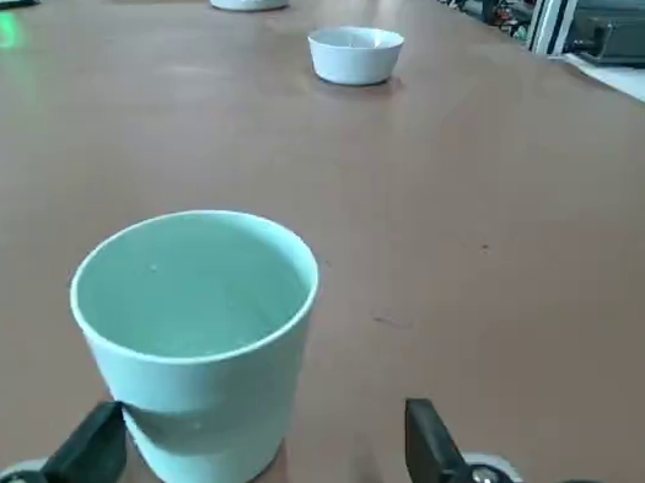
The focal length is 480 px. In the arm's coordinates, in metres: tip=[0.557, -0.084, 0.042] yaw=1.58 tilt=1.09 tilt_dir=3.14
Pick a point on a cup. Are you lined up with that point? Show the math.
Cup: at (195, 344)
Spot straight below the gripper: (270, 438)
Gap right in the picture ≈ -0.033 m
Gap up in the picture ≈ 0.041 m
Picture right, in the arm's axes = (cos(yaw), sin(yaw)) = (cos(1.58), sin(1.58)) = (-0.009, 1.000)
Picture up, in the arm's axes = (-sin(yaw), cos(yaw)) = (-1.000, -0.009)
Move = gap right × picture right + gap up × picture up = -0.033 × (-0.009, 1.000) + 0.041 × (-1.000, -0.009) = (-0.041, -0.033) m
New position = tip + move = (0.557, -0.084) + (-0.041, -0.033) = (0.516, -0.117) m
Length of the move = √((-0.041)² + (-0.033)²) = 0.053 m
Lined up (within 0.02 m)? 0.053 ≥ 0.02, so no
